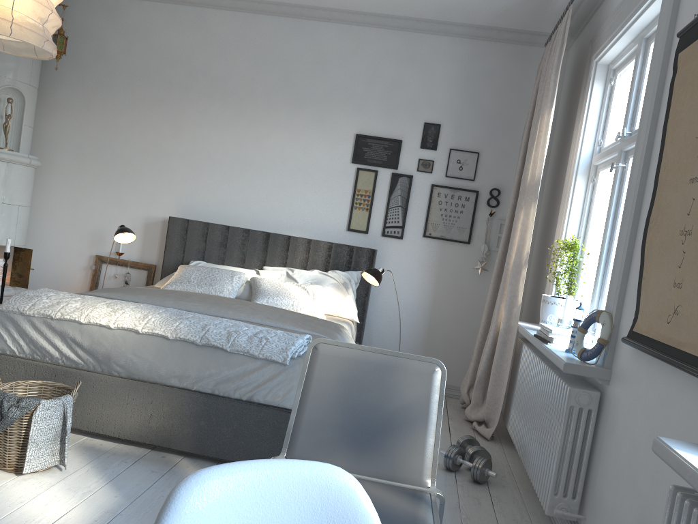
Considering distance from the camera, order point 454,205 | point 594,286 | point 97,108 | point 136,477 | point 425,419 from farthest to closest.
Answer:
point 97,108, point 454,205, point 594,286, point 136,477, point 425,419

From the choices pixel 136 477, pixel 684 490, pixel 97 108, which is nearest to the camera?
pixel 684 490

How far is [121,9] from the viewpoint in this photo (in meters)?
4.96

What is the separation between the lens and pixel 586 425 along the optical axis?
2.50 m

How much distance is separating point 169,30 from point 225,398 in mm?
3490

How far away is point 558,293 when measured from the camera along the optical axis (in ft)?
11.5

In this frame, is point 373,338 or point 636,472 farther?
point 373,338

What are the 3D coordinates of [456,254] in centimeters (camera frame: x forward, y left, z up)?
(470, -84, 15)

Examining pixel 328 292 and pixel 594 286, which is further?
pixel 328 292

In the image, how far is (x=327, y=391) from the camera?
70.5 inches

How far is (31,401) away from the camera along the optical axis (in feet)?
7.55

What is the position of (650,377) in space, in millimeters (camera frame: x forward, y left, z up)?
(2024, -1010, -350)

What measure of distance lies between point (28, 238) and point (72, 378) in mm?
2894

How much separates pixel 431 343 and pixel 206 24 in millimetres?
3125

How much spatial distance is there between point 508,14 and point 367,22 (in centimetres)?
108

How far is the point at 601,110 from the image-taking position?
140 inches

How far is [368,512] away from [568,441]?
1.96 meters

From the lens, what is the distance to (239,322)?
9.92ft

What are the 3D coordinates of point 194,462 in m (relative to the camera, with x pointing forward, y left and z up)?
(2.72, 0.69, -0.85)

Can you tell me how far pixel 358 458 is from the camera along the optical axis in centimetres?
174

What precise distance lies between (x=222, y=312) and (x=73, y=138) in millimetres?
2626

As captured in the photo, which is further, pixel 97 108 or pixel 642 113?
pixel 97 108

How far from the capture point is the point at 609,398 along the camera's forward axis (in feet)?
7.86
